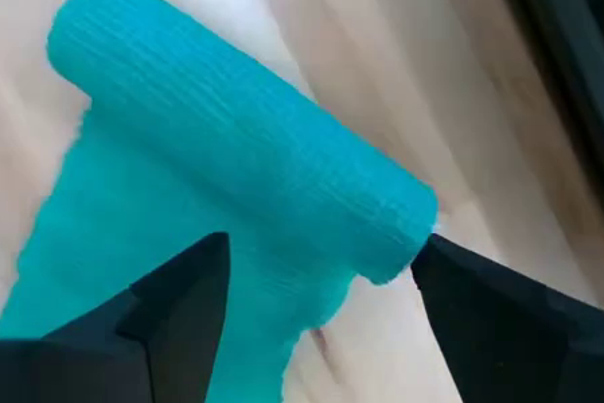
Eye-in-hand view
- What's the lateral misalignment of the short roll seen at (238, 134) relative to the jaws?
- left by 0.8 inches
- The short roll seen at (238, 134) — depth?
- 3.7 inches
